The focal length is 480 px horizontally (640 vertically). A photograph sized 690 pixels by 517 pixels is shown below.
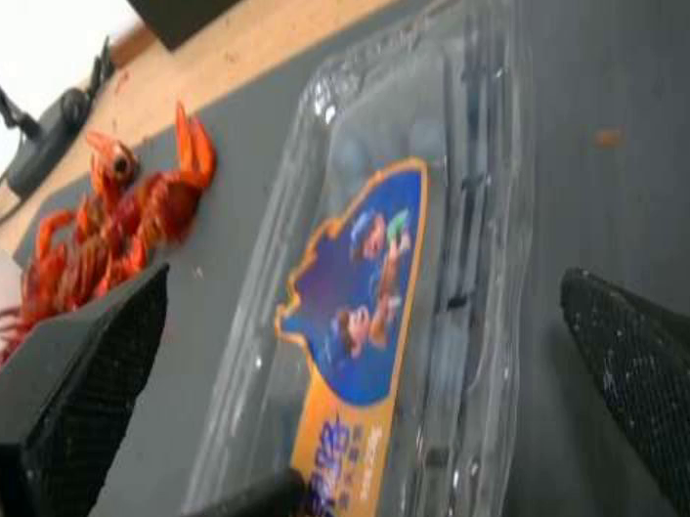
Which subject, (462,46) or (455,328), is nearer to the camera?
(455,328)

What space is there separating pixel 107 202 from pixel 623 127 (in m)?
0.37

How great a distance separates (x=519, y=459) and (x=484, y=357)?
2.7 cm

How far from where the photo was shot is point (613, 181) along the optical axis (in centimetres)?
16.0

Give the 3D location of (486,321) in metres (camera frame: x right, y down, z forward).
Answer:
(0.047, 0.016, 0.161)

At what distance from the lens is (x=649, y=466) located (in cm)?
9.4

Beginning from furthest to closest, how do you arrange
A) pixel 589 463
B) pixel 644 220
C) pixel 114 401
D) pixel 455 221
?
pixel 455 221 > pixel 644 220 > pixel 589 463 > pixel 114 401

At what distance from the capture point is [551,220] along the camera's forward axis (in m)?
0.17

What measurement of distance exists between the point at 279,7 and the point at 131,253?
21.1cm

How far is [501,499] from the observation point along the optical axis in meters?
0.13

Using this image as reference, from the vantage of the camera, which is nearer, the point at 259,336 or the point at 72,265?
the point at 259,336

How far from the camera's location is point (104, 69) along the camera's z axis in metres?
0.66

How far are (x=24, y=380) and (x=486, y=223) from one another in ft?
0.49

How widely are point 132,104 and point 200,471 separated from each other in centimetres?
43.8

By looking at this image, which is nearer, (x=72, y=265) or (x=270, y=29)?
(x=72, y=265)

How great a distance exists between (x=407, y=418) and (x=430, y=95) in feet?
0.40

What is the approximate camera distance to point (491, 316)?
161 millimetres

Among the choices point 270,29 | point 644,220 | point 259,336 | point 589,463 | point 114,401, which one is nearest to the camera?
point 114,401

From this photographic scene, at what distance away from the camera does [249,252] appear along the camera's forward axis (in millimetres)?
259

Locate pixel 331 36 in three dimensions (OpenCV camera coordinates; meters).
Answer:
(-0.009, -0.115, 0.328)

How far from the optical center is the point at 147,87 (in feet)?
1.79

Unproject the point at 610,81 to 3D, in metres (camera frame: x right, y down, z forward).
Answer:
(0.099, -0.049, 0.180)

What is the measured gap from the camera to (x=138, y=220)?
12.75 inches
